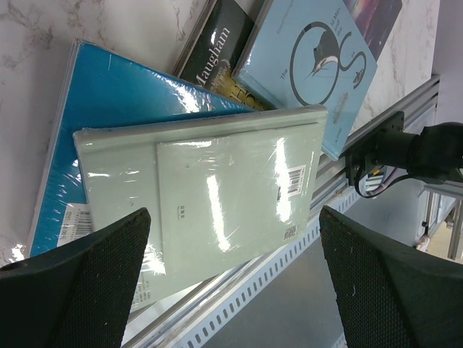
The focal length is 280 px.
> Looking at the image, how far left or right of the fingertips is the bright blue book near (306,56)?
7.8 cm right.
> how far till the fingertips are even with the bright blue book near (306,56)
20.8 cm.
